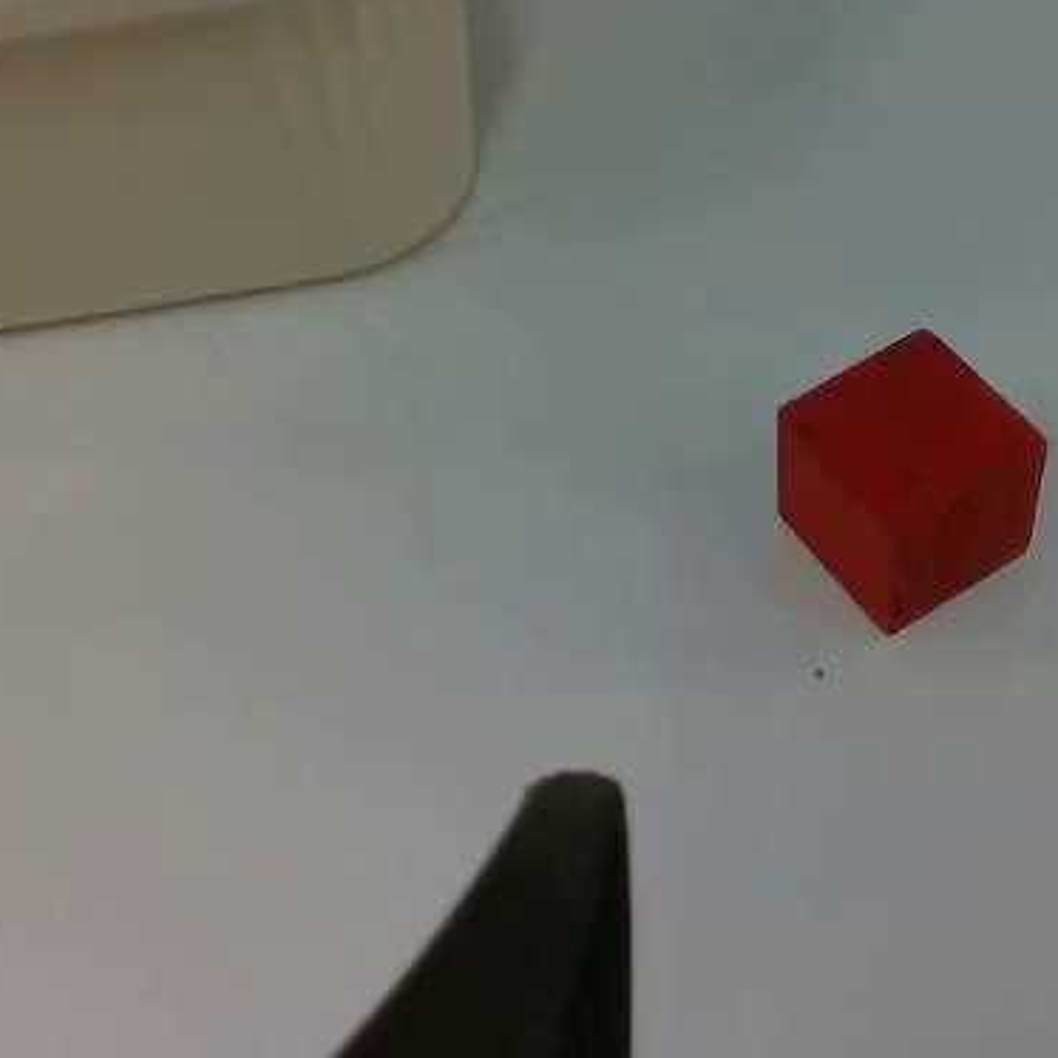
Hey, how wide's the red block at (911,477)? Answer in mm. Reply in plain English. The physical width of the red block at (911,477) comes out to 69 mm.
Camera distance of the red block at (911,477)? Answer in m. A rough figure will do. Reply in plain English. The red block at (911,477) has a depth from the camera of 0.43 m.
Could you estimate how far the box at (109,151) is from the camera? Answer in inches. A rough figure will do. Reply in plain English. The box at (109,151) has a depth from the camera of 19 in.
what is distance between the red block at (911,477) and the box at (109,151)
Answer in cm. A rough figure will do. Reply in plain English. The red block at (911,477) and the box at (109,151) sit about 24 cm from each other.
